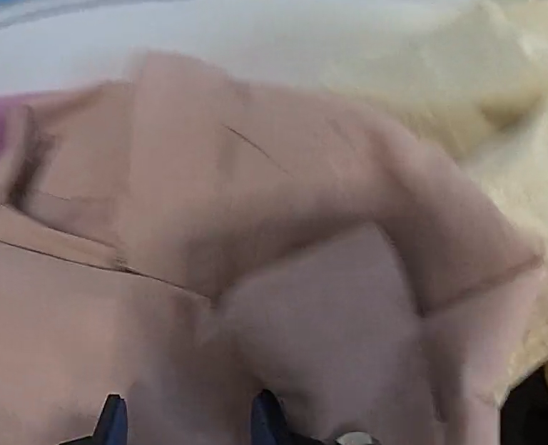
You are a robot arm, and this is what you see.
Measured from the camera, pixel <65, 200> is 232 mm away.
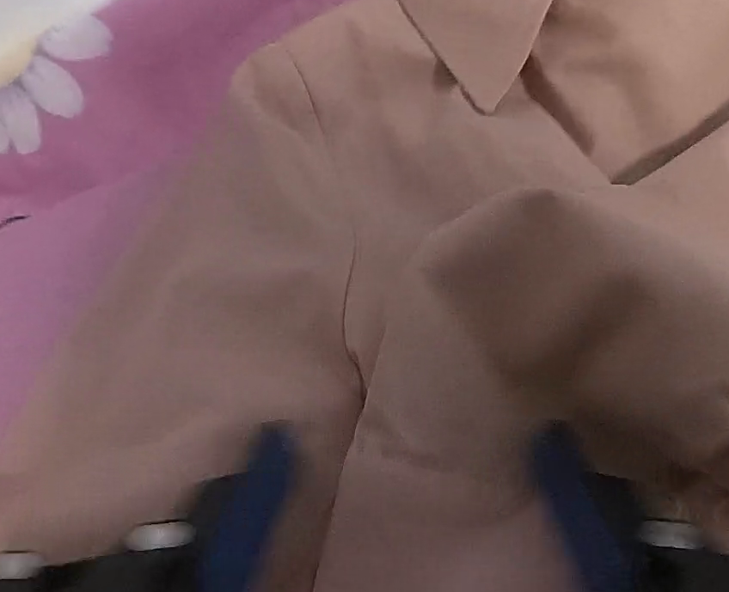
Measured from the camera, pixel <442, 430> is 119 mm away.
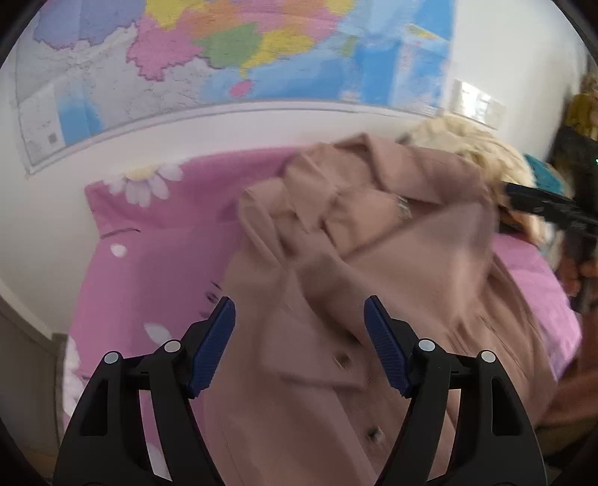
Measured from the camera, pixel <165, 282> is 241 mm away.
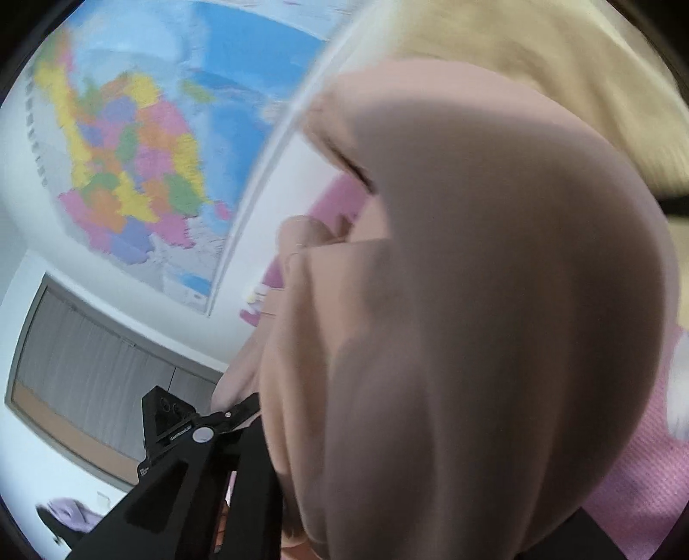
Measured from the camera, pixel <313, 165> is 261 mm away.
